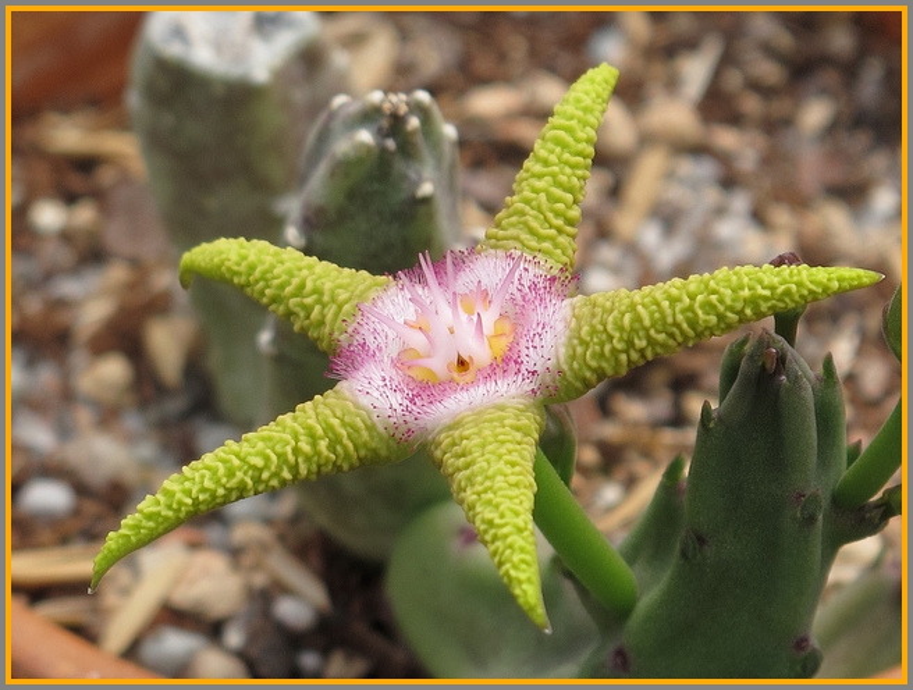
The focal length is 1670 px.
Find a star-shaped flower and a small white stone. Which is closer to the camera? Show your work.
Star-shaped flower: at (465, 349), depth ≈ 7.9 cm
Small white stone: at (210, 587), depth ≈ 10.9 cm
Compare the depths: 7.9 < 10.9
Closer to the camera: star-shaped flower
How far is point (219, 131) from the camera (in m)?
0.107
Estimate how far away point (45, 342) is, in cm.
12.6
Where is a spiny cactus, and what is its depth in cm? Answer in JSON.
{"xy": [373, 233], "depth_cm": 9.2}
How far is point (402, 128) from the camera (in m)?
0.091
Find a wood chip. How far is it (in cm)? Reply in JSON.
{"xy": [144, 601], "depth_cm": 10.9}
